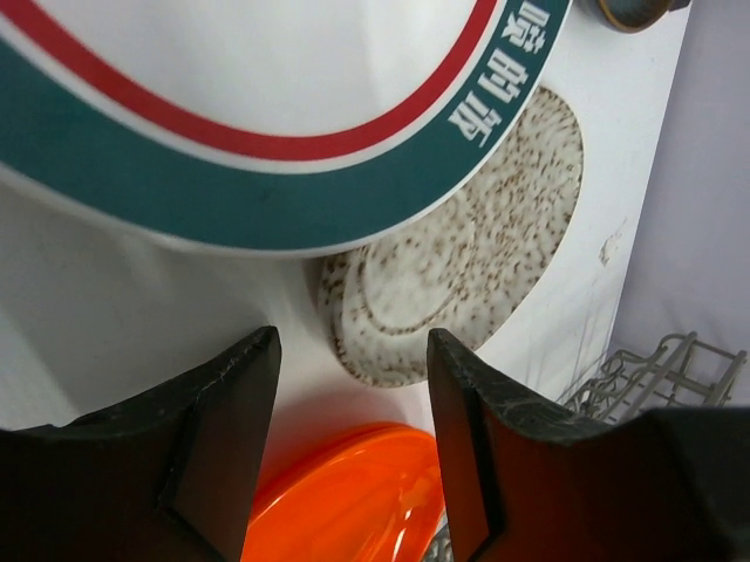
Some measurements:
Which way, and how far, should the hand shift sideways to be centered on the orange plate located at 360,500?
right by 0.3cm
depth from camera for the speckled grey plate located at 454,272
20.5cm
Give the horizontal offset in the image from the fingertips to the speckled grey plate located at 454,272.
right by 4.4cm
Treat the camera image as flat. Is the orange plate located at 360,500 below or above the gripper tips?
below
